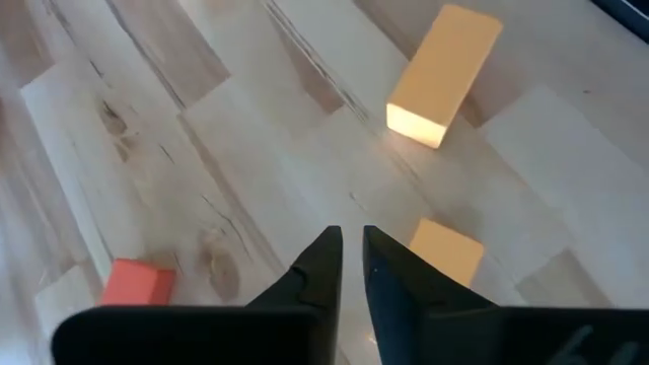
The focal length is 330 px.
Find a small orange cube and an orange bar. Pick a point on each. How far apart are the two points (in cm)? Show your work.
Small orange cube: pixel (445, 252), depth ≈ 15.0 cm
Orange bar: pixel (444, 75), depth ≈ 15.2 cm
Difference across the image ≈ 8.2 cm
Depth difference = 15.2 - 15.0 = 0.2 cm
Distance = sqrt(difference across the image^2 + depth difference^2) = sqrt(8.2^2 + 0.2^2) = 8.2 cm
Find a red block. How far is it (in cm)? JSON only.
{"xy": [139, 281], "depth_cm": 17.3}
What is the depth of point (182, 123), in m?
0.21
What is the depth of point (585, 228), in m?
0.15
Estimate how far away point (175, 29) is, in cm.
22.7
